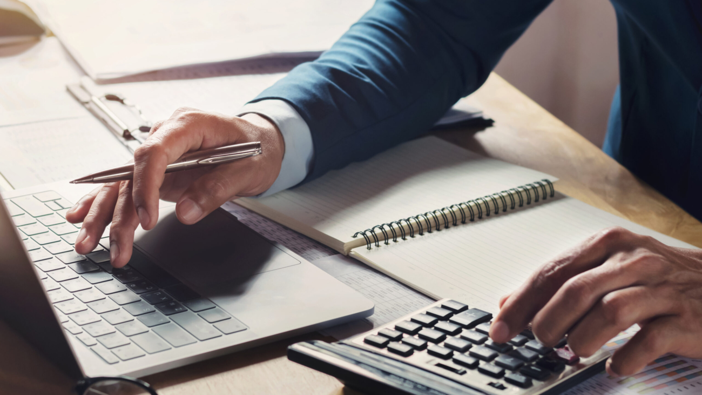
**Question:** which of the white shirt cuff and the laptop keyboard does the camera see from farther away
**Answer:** white shirt cuff

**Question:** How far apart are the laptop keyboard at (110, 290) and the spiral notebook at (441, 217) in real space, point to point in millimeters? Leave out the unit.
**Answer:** 238

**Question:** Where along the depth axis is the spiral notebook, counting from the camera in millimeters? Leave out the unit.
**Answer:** 665

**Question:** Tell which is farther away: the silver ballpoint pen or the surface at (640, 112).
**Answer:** surface at (640, 112)

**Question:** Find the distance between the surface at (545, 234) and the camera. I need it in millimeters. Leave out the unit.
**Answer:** 663

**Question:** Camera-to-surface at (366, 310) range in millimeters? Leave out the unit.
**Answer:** 556

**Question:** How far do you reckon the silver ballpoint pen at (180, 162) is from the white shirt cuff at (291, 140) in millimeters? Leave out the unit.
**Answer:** 116

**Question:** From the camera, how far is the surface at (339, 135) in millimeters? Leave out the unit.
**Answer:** 756

